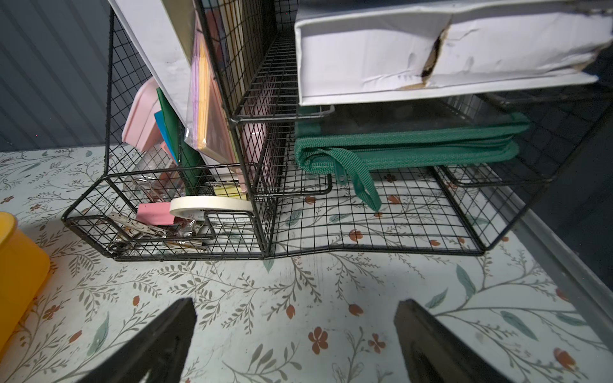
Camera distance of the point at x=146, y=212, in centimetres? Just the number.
25.2

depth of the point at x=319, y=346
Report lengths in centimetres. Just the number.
17.5

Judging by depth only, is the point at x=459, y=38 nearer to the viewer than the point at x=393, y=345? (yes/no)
yes

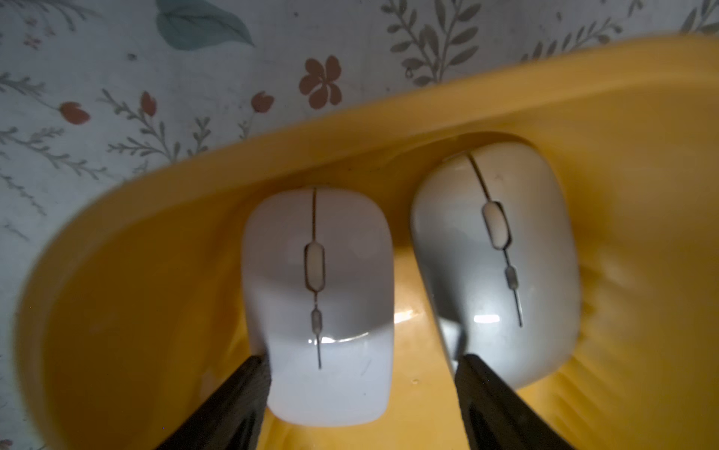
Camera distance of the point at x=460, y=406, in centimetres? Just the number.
9.3

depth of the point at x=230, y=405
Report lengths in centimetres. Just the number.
6.9

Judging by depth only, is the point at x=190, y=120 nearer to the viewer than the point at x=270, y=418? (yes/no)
yes

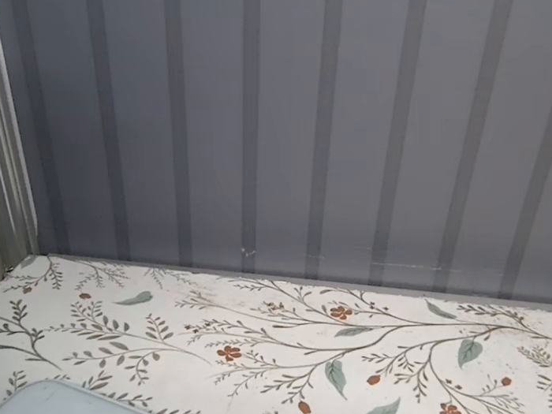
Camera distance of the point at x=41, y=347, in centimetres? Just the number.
34.0

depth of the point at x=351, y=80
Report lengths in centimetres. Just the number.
40.1

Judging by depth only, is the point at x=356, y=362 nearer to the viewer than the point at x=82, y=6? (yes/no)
yes

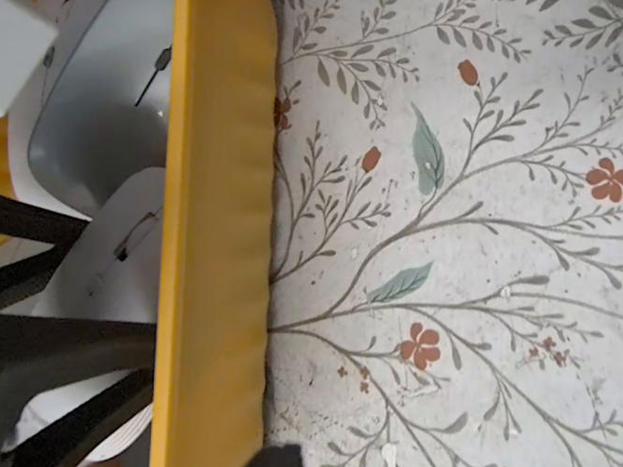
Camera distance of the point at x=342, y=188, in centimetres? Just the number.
26.1

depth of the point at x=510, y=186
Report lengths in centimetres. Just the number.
22.0

